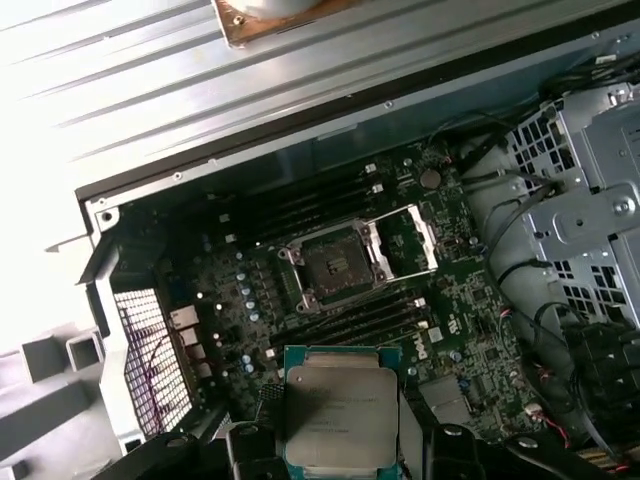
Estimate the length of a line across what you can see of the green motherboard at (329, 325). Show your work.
True size ≈ 28.4 cm
Opposite edges: (202, 363), (484, 280)
Size in the image = √((484 − 202)² + (363 − 280)²) = 294 px
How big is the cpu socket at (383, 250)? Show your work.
True size ≈ 13.5 cm
Opposite edges: (296, 279), (432, 234)
Size in the image = √((432 − 296)² + (279 − 234)²) = 143 px
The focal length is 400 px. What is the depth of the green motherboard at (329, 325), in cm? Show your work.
Depth = focal length × true size / size in the image = 400 × 28.4 / 294 = 38.6 cm
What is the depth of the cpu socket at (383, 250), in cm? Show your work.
Depth = focal length × true size / size in the image = 400 × 13.5 / 143 = 37.8 cm
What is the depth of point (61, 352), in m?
0.404
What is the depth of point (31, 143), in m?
0.421
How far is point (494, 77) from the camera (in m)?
0.246
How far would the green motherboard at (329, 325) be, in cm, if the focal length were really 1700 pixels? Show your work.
Depth = focal length × true size / size in the image = 1700 × 28.4 / 294 = 164.2 cm
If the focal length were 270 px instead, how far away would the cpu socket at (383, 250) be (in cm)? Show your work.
Depth = focal length × true size / size in the image = 270 × 13.5 / 143 = 25.5 cm
